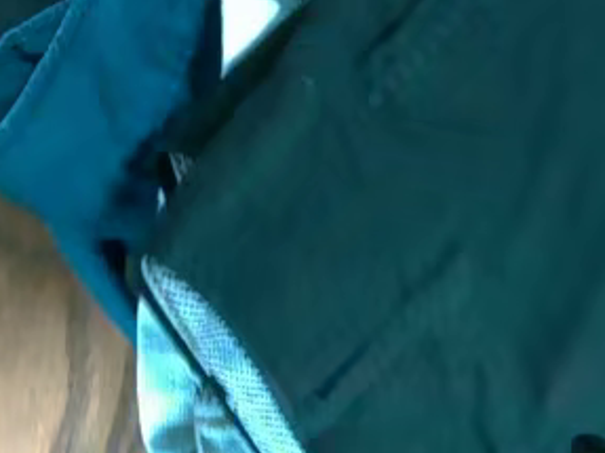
1. What's nearer the camera in this picture, the spot at (22, 245) or the spot at (129, 49)?
the spot at (129, 49)
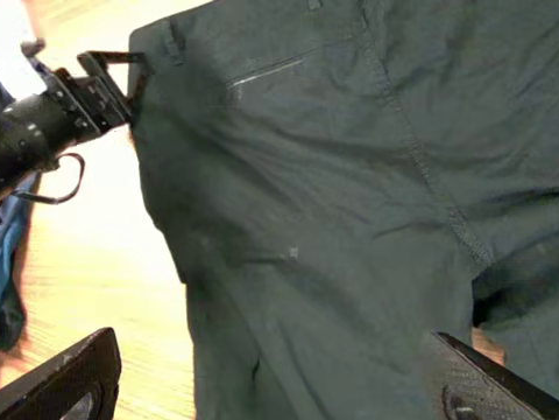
2. What's nearer the camera in this picture, the spot at (539, 161) or the spot at (186, 322)?
the spot at (539, 161)
